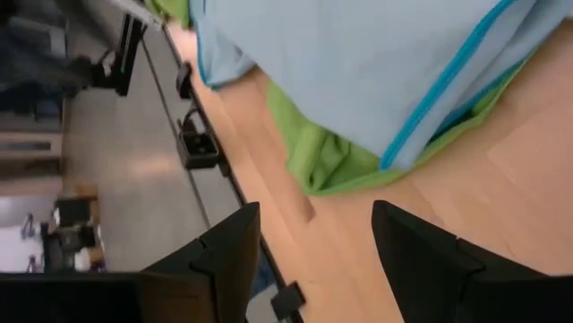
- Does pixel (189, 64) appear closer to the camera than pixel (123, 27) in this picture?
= yep
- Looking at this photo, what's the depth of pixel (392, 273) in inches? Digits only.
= 3.5
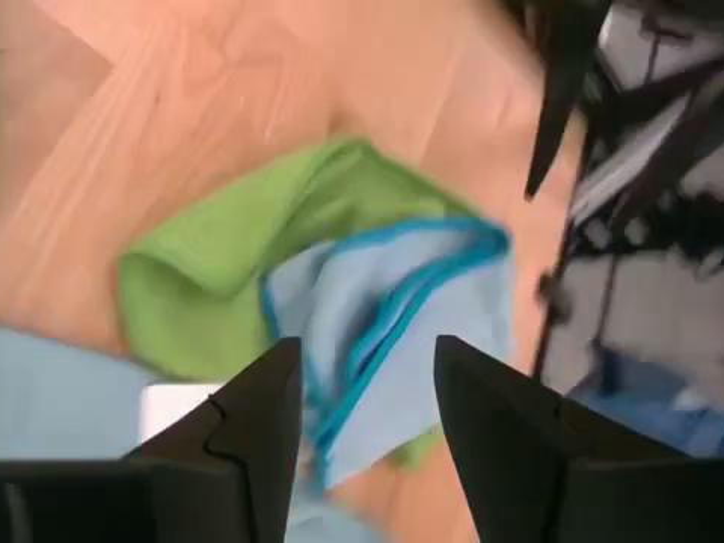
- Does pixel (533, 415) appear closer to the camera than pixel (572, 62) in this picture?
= yep
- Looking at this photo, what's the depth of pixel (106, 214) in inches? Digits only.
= 8.3
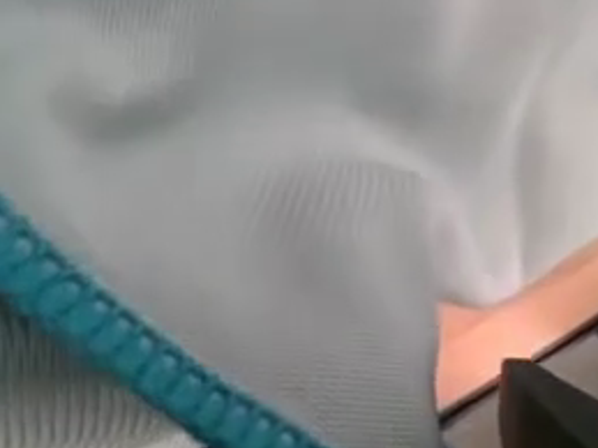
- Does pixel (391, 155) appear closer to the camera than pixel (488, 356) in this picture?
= yep
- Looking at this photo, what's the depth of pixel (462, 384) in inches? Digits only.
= 10.7
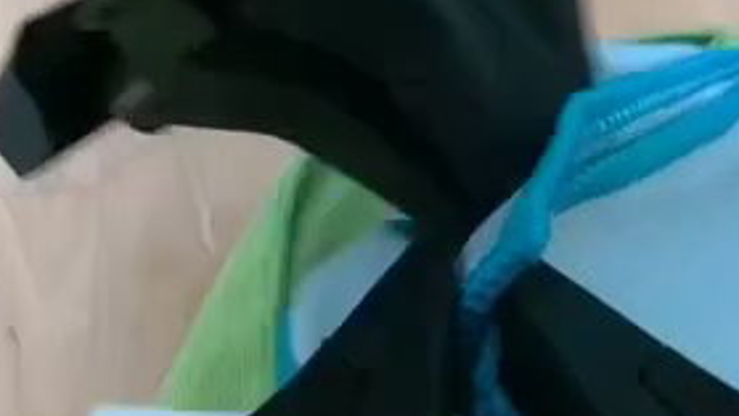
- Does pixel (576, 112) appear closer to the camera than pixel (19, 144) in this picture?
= yep
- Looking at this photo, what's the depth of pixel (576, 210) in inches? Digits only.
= 5.1
